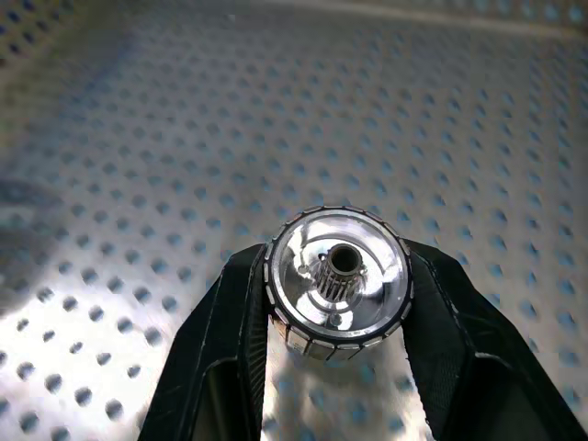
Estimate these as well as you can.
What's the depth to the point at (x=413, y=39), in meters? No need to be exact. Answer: ~0.25 m.
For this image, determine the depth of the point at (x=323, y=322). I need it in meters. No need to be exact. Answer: ~0.08 m.
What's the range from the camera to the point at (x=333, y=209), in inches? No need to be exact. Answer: ~4 in.
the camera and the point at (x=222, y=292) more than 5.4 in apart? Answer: No.
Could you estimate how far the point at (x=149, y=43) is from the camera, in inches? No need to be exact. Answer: ~10 in.
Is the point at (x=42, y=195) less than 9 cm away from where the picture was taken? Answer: No.
